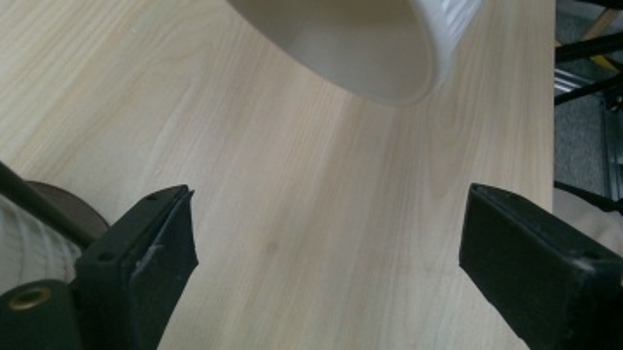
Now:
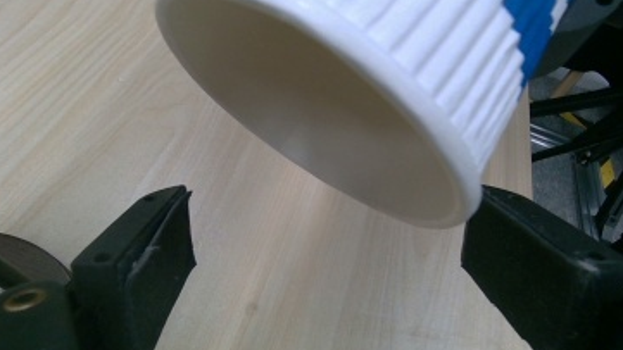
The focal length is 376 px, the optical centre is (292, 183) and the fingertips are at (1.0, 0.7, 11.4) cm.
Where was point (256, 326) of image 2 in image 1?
[277, 264]
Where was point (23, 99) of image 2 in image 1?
[42, 54]
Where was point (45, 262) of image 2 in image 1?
[78, 207]
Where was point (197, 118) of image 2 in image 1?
[212, 67]
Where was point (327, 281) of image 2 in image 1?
[344, 222]
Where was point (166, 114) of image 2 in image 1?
[181, 64]
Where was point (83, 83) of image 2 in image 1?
[98, 36]
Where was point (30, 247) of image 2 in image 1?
[63, 194]
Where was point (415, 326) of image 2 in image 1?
[430, 263]
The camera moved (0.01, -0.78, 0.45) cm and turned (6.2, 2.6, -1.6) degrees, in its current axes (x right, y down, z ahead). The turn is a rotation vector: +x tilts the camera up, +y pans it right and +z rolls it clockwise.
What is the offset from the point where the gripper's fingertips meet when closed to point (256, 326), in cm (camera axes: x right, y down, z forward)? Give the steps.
In image 1: (277, 264)
Lens distortion: small
With the camera's turn undone = (277, 264) rotated by (-6.2, -2.6, 1.6) degrees = (256, 307)
Parallax in y = 307 - 326 = -19 px
Pixels from centre = 307 - 183 = 124 px
Depth = (focal length * move down - pixels from centre * move ahead) / parallax = (376 * (-0.78) - 124 * 0.45) / (-19) = (-293.28 - 55.8) / (-19) = -349.08 / (-19) = 18.4 cm
Right of the camera = (x - centre x) * depth / focal length = (256 - 292) * 18.4 / 376 = -1.8 cm
Down from the camera = (y - centre y) * depth / focal length = (326 - 183) * 18.4 / 376 = 7.0 cm
Offset = (right, down, depth) - fingertips = (-1.8, 7.0, 18.4) - (1.0, 0.7, 11.4) = (-2.8, 6.3, 7.0) cm
Between the fingers? no
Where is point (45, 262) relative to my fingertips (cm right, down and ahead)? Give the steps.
In image 1: (78, 207)
Lens distortion: small
With the camera's turn undone = (78, 207) rotated by (-6.2, -2.6, 1.6) degrees = (51, 243)
Parallax in y = 243 - 262 = -19 px
Pixels from centre = 243 - 183 = 60 px
Depth = (focal length * move down - pixels from centre * move ahead) / parallax = (376 * (-0.78) - 60 * 0.45) / (-19) = (-293.28 - 27) / (-19) = -320.28 / (-19) = 16.9 cm
Right of the camera = (x - centre x) * depth / focal length = (45 - 292) * 16.9 / 376 = -11.1 cm
Down from the camera = (y - centre y) * depth / focal length = (262 - 183) * 16.9 / 376 = 3.6 cm
Offset = (right, down, depth) - fingertips = (-11.1, 3.6, 16.9) - (1.0, 0.7, 11.4) = (-12.1, 2.9, 5.5) cm
Between the fingers? no
